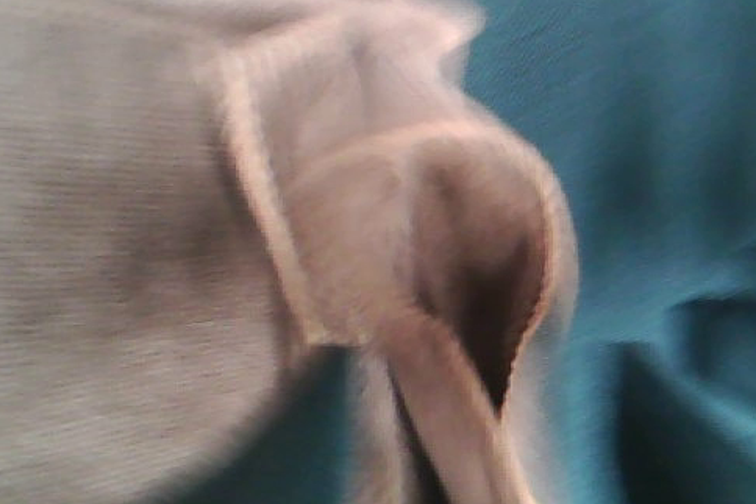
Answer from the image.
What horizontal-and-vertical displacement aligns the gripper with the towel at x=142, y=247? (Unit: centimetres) 6.7 centimeters left; 0.8 centimeters up.
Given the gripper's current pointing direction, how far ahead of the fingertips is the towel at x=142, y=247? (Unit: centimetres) 4.1 centimeters.
